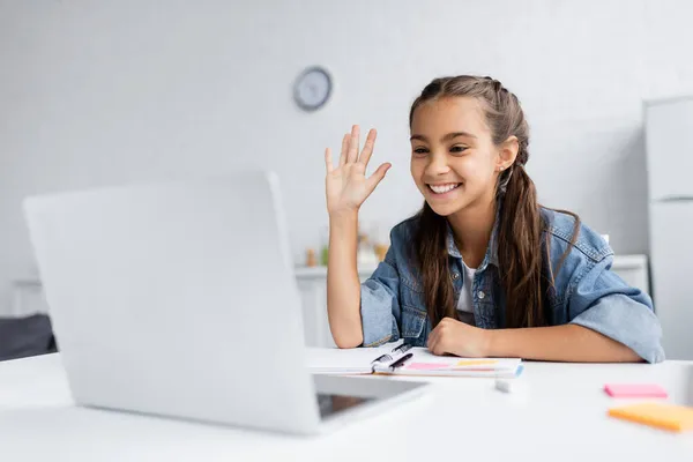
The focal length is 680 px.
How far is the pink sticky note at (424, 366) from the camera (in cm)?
100.6
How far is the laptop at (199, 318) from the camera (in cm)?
65.3
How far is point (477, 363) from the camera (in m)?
1.01
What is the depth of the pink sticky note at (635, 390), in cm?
79.0
